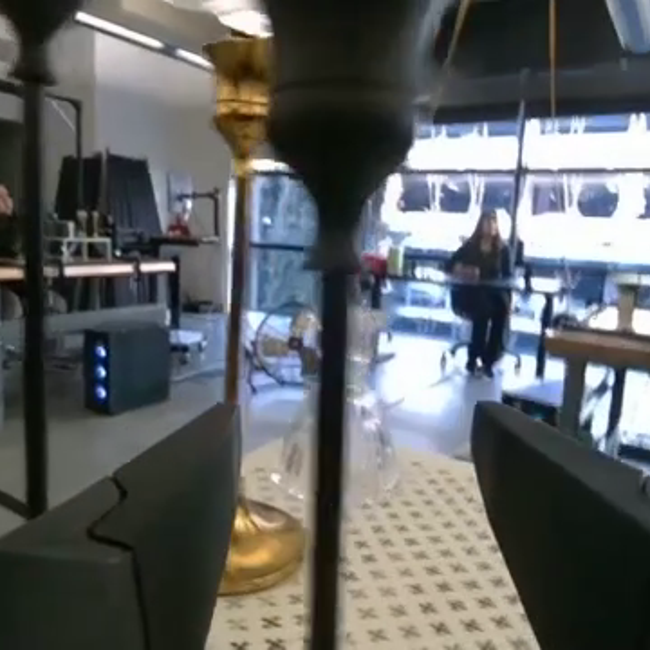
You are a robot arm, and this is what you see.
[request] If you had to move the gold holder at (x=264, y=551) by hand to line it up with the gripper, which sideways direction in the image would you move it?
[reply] right
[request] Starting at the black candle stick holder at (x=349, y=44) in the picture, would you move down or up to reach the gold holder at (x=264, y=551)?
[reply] down
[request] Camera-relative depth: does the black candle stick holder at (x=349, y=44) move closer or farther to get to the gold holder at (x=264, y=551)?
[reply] farther
